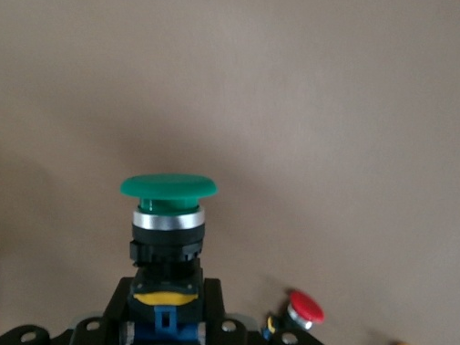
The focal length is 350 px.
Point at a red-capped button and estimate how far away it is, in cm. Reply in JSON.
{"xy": [305, 307], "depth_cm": 35.0}
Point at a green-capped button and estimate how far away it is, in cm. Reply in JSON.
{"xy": [166, 193], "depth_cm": 13.3}
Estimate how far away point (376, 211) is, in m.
0.353
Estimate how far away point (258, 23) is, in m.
0.337
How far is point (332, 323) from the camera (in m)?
0.374
